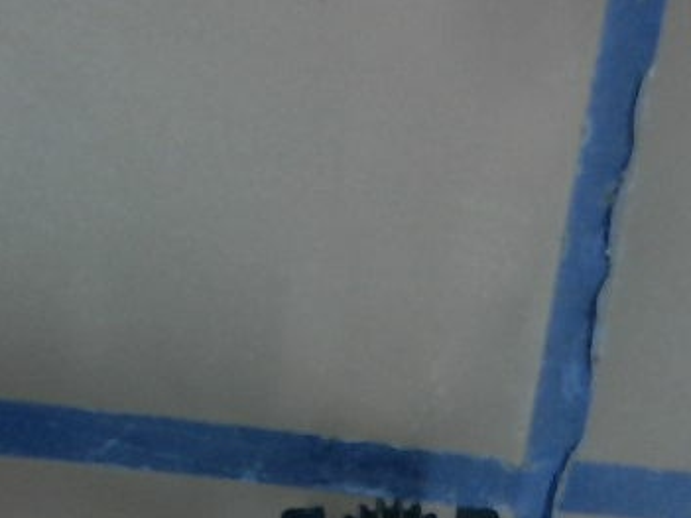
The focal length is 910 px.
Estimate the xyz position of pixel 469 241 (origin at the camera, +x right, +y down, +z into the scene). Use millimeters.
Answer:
(21, -3, 159)

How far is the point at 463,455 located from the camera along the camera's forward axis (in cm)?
16.6

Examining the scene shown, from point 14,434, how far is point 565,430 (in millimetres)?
98

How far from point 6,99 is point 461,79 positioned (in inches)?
2.98

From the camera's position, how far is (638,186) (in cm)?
16.0

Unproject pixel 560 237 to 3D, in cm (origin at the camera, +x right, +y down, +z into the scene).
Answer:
(3.7, -0.4, 16.0)

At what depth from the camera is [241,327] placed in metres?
0.158

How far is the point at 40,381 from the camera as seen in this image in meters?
0.157

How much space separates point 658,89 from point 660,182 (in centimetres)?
1.6

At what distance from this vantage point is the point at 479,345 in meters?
0.162

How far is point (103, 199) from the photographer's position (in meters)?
0.153

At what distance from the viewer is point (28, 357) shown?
0.156 meters

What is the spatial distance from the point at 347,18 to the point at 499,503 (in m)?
0.090

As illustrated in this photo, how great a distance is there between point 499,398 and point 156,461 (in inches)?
2.43

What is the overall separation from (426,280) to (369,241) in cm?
1.2

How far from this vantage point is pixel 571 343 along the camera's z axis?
0.537 ft

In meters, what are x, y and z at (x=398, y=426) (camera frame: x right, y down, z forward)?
(0.009, 0.030, 0.164)

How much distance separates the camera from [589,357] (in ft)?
0.539
